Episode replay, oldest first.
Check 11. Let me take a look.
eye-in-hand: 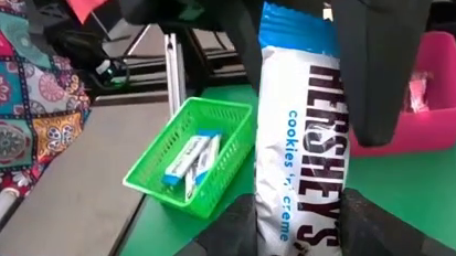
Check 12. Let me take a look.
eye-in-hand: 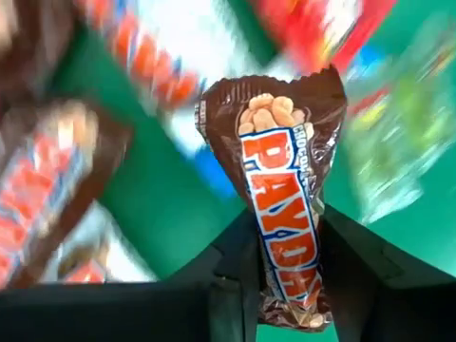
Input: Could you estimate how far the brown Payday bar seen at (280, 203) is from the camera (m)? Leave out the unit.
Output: 0.08
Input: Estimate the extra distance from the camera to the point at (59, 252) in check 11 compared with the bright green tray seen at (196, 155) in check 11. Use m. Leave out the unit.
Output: 1.20
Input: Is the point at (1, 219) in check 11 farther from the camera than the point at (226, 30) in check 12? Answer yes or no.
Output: Yes
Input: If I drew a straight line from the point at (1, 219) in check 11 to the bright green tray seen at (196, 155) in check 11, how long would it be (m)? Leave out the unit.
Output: 2.03
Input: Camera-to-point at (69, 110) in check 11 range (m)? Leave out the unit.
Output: 2.49
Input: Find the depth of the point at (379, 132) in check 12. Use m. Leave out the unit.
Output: 0.13
